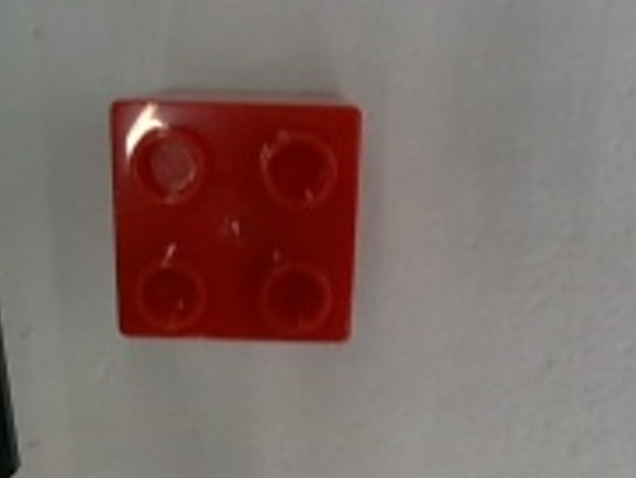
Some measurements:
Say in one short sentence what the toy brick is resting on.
The brick is resting on a plain, pale surface.
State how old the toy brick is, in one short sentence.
The photo can't show how old the brick is.
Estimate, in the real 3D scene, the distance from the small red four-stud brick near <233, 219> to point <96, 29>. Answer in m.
0.053 meters
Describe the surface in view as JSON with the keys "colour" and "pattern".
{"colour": "whitish grey", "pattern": "plain"}
